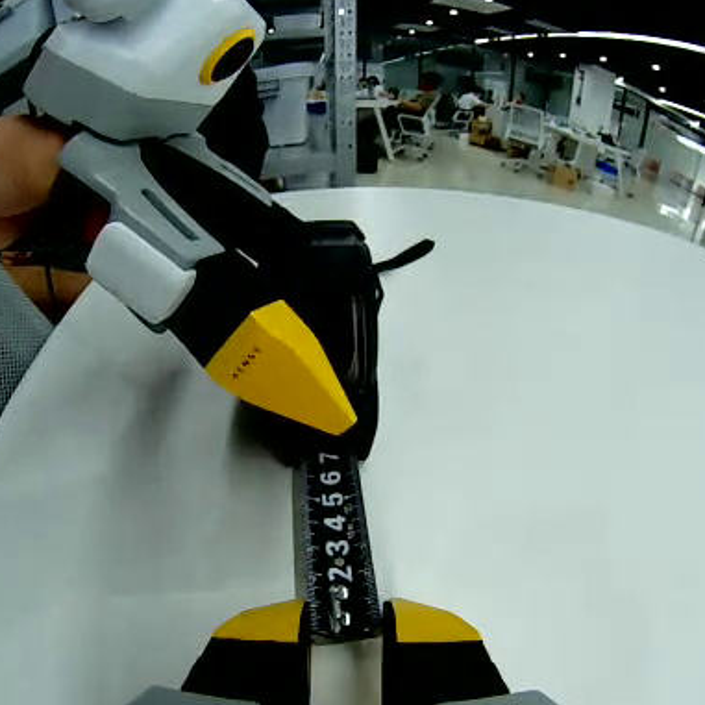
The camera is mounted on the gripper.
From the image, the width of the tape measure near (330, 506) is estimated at 2.2 cm.
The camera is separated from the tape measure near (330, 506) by 13.6 cm.
